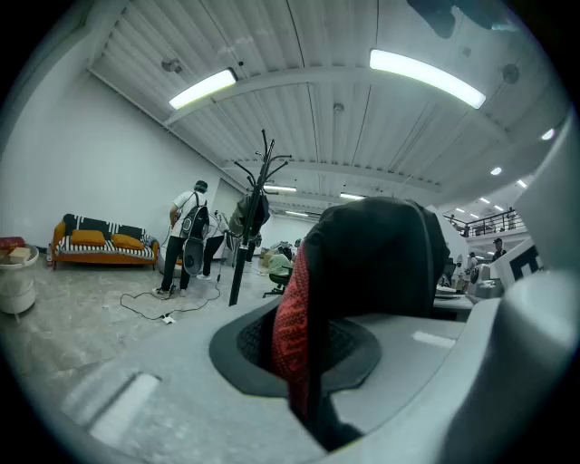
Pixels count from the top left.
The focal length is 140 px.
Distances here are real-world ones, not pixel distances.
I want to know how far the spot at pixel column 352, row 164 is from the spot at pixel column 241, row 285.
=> It comes to 3.39 metres.
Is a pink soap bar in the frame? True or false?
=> false
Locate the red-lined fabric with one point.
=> column 294, row 325
